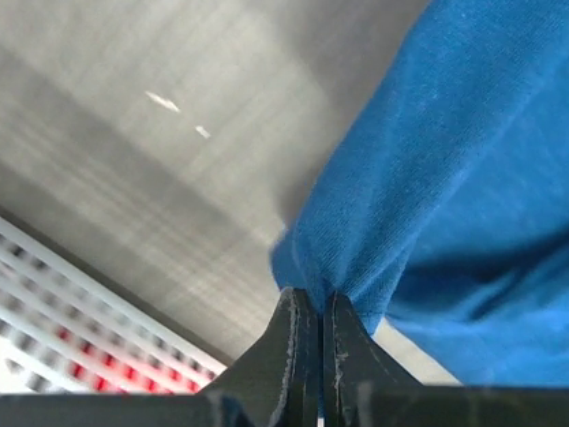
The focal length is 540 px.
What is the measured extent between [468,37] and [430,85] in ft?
0.058

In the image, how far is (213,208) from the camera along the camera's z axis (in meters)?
0.233

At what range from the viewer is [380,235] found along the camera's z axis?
0.464 feet

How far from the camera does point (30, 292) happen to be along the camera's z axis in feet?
0.714

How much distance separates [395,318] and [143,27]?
6.05 inches

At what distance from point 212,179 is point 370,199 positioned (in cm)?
10.2

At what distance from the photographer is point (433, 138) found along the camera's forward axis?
149mm

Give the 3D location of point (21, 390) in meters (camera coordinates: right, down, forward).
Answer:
(-0.088, 0.060, 0.185)

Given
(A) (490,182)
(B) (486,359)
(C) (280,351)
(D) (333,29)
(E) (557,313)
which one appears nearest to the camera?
(C) (280,351)

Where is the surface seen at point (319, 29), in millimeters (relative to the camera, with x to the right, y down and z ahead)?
(12, -61, 180)

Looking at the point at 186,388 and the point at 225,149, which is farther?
the point at 186,388

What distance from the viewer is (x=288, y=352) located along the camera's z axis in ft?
0.306

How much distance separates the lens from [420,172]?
0.479ft

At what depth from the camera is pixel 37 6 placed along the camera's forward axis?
0.189m

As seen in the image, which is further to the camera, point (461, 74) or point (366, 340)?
point (461, 74)

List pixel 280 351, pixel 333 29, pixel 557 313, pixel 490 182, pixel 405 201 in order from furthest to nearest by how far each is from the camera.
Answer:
1. pixel 557 313
2. pixel 490 182
3. pixel 333 29
4. pixel 405 201
5. pixel 280 351

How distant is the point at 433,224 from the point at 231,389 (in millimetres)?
160

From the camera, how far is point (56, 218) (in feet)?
0.814

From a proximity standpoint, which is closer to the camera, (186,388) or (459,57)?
(459,57)

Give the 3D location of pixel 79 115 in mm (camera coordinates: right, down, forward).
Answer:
(-78, -38, 213)

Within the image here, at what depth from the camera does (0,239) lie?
22.8 centimetres

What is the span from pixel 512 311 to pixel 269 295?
113 millimetres

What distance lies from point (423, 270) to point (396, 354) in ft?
0.222
